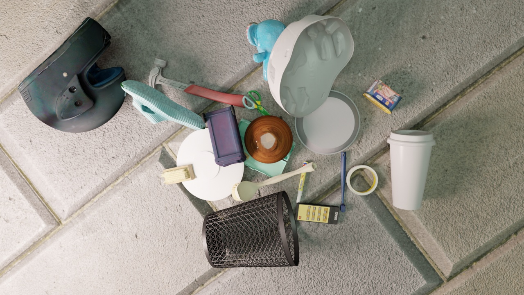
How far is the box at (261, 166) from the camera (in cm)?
116.8
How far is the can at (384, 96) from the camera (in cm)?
112.6
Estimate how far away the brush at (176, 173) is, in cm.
118.0
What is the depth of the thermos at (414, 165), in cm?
110.9
